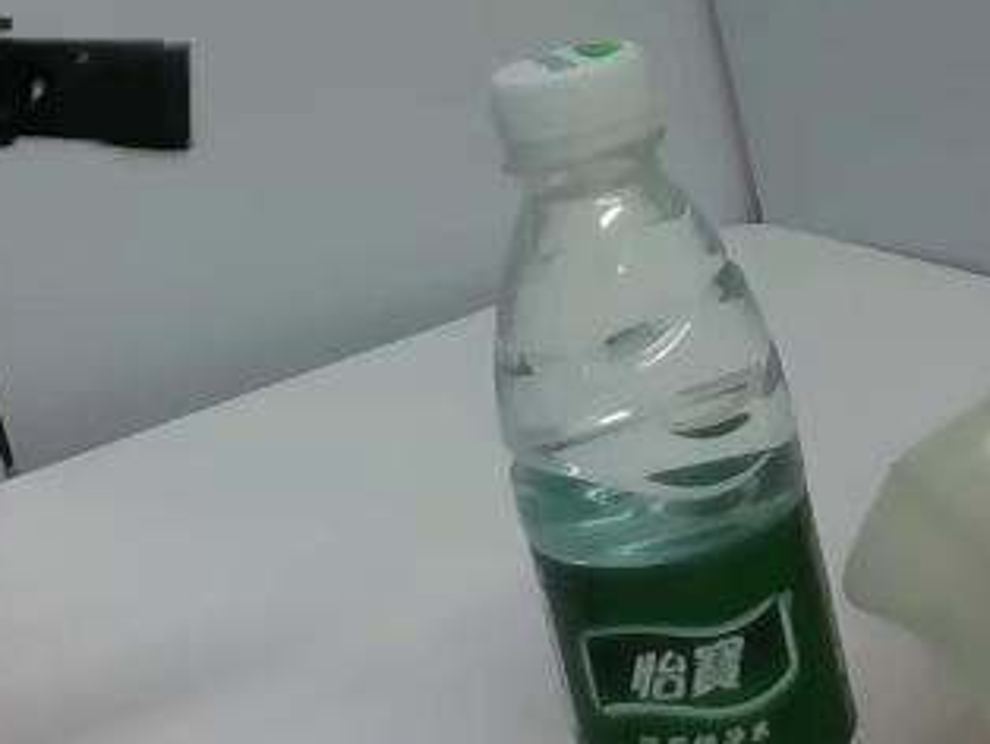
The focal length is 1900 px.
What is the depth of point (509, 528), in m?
0.612
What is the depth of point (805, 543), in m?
0.389
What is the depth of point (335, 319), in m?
0.849
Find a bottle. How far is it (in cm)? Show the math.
Location: (638, 367)
Opposite edges: (518, 508), (798, 449)
Size in pixels = √((798 - 518)² + (508 - 449)²) = 286 px
Actual size ≈ 5.8 cm
Depth = focal length · actual size / size in pixels = 1900 · 5.8 / 286 = 38.5 cm
